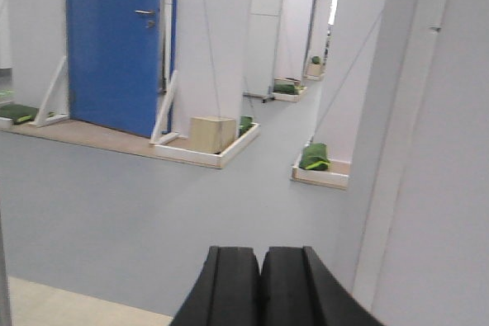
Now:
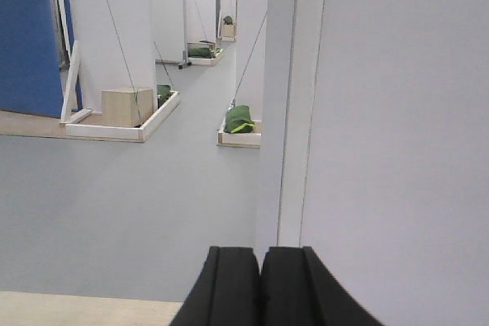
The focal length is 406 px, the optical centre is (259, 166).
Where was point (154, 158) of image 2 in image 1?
[229, 185]
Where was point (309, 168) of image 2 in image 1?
[392, 224]
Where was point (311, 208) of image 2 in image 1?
[390, 265]
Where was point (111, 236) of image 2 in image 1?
[181, 256]
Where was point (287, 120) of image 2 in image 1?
[375, 172]
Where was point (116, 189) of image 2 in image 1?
[190, 211]
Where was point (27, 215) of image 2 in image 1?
[110, 225]
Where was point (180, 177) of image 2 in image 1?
[251, 208]
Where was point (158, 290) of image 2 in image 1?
hidden
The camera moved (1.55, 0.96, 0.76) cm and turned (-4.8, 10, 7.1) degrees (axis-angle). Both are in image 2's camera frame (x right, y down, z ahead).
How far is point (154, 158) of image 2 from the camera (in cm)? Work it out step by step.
In image 1: (229, 185)
Lens distortion: small
With the camera's turn undone = (229, 185) rotated by (4.8, -10, -7.1) degrees = (157, 159)
Shift in x = 157 - 154 = 3 px, too small to triangulate
Depth ≈ 260.5 cm
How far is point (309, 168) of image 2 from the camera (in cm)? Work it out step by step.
In image 1: (392, 224)
Lens distortion: small
With the camera's turn undone = (392, 224) rotated by (4.8, -10, -7.1) degrees = (320, 176)
Shift in x = 320 - 309 = 11 px
Pixels from centre = 320 - 259 = 61 px
Depth = (focal length × move right - pixels from centre × move ahead) / shift = (406 × 1.55 - 61 × 0.76) / 11 = (629.3 - 46.36) / 11 = 582.94 / 11 = 53.0 cm
